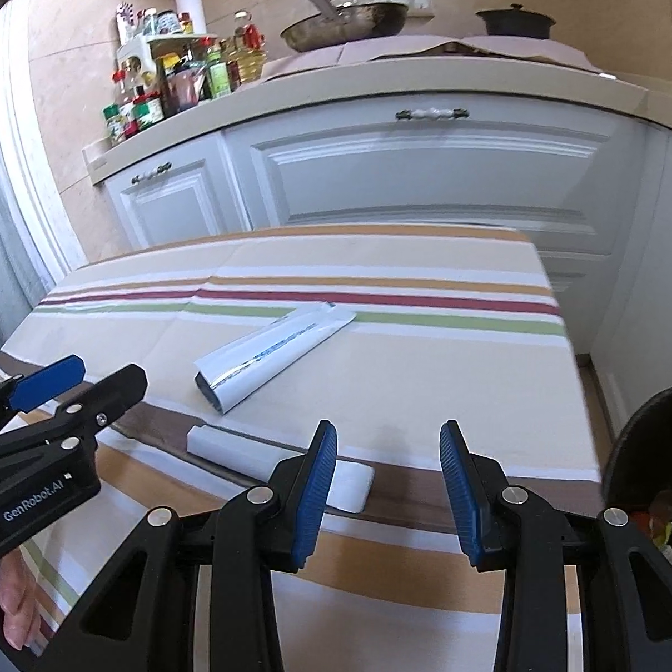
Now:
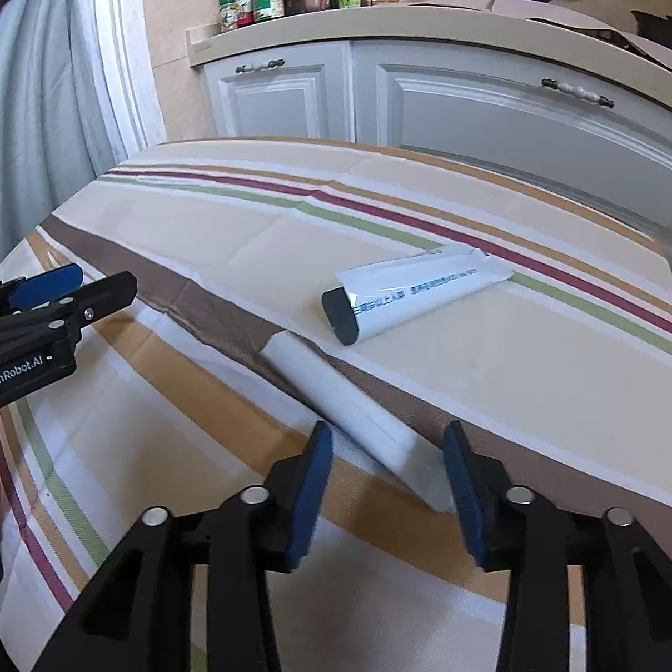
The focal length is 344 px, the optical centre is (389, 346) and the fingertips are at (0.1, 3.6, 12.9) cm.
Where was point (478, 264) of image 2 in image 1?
[322, 317]
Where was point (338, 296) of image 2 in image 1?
[201, 379]
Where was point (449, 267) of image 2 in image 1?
[292, 328]
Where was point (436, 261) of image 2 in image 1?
[281, 326]
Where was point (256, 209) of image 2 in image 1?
[155, 318]
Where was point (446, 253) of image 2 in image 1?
[293, 316]
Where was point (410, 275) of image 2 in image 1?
[256, 346]
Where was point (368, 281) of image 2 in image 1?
[220, 361]
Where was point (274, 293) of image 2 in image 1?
[169, 386]
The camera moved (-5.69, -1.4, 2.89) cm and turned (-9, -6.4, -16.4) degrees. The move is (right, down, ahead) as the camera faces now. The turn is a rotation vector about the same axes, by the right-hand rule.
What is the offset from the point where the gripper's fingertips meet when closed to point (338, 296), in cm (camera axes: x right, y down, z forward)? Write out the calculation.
In image 1: (201, 379)
Lens distortion: too large to triangulate
Depth ≈ 14.1 cm
Right of the camera = (x - centre x) * depth / focal length = (338 - 389) * 14.1 / 344 = -2.1 cm
Down from the camera = (y - centre y) * depth / focal length = (296 - 346) * 14.1 / 344 = -2.0 cm
Offset = (right, down, depth) - fingertips = (-2.1, -2.0, 14.1) - (0.1, 3.6, 12.9) = (-2.2, -5.6, 1.2) cm
Between the fingers? no
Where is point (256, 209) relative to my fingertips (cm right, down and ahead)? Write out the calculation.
In image 1: (155, 318)
Lens distortion: too large to triangulate
Depth ≈ 23.6 cm
Right of the camera ≈ -10.2 cm
Down from the camera ≈ -10.5 cm
Offset = (right, down, depth) - fingertips = (-10.2, -10.5, 23.6) - (0.1, 3.6, 12.9) = (-10.3, -14.1, 10.7) cm
Between the fingers? no
